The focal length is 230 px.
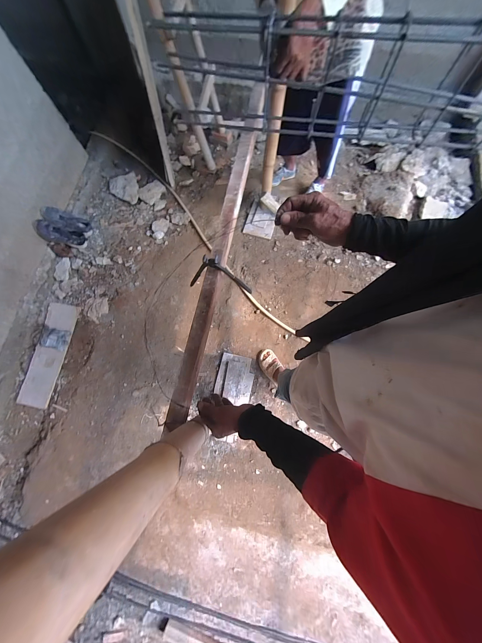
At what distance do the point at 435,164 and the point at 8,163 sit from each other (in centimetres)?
312.6

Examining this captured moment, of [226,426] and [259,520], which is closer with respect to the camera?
[226,426]

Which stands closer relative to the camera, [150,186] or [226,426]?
[226,426]

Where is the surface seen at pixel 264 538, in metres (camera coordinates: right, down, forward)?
(0.123, 1.154, 1.211)

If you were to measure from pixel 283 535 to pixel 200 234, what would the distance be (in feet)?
6.510

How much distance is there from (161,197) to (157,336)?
1.325 meters

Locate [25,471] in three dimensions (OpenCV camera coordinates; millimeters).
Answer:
(-1355, 942, 1421)

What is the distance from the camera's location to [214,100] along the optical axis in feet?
6.804

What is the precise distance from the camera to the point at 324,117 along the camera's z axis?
72.3cm

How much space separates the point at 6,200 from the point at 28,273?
46.1 centimetres

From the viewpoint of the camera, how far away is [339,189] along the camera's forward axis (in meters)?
1.923

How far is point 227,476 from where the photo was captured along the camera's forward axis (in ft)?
4.213

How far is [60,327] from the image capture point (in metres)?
1.593

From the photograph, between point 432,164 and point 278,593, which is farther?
point 432,164

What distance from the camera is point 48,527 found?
0.135 metres

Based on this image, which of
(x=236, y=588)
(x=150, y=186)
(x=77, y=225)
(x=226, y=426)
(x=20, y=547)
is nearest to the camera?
(x=20, y=547)

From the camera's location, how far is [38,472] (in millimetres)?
1387

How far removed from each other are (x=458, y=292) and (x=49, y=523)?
0.305 metres

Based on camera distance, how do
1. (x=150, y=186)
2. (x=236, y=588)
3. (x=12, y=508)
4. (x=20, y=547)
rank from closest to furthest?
(x=20, y=547) → (x=236, y=588) → (x=12, y=508) → (x=150, y=186)

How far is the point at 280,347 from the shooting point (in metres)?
1.464

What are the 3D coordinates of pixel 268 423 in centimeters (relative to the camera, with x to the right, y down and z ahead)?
(5.5, 20.4, 45.4)

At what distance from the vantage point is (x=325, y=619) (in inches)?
46.47

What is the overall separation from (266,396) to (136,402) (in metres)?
0.801
